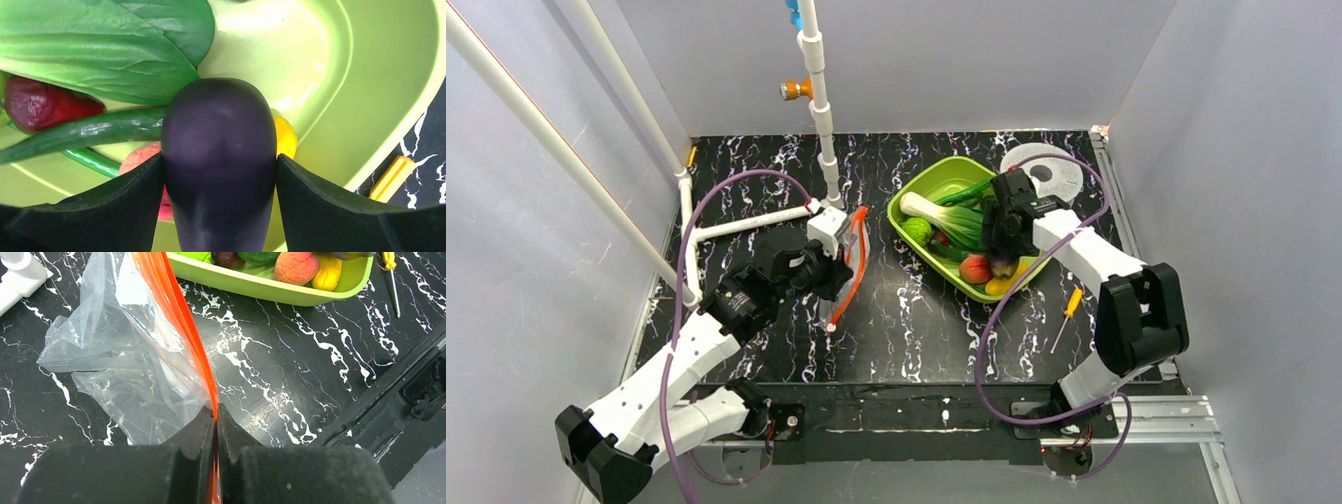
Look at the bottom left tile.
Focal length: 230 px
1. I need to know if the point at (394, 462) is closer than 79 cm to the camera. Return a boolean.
True
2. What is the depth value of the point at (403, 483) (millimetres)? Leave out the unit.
373
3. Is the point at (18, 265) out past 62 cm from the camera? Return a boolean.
False
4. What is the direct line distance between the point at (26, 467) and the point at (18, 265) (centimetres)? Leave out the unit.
25.6
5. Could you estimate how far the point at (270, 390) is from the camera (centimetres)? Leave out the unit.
36.1
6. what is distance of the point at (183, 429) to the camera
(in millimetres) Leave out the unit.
96
